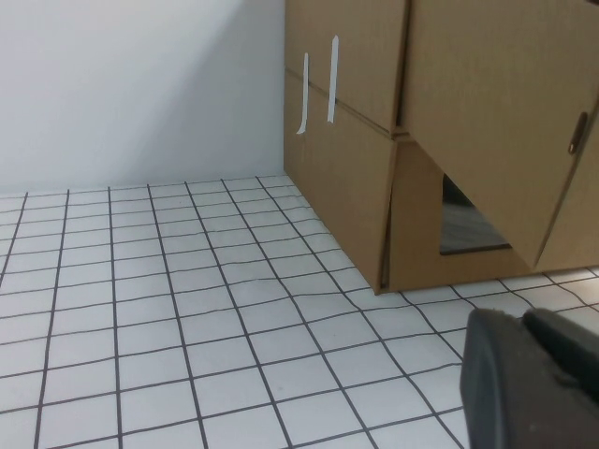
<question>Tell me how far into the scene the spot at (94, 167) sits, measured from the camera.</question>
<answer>~688 millimeters</answer>
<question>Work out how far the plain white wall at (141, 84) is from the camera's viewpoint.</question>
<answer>~659 millimeters</answer>
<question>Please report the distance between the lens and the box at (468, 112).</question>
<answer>~320 millimeters</answer>
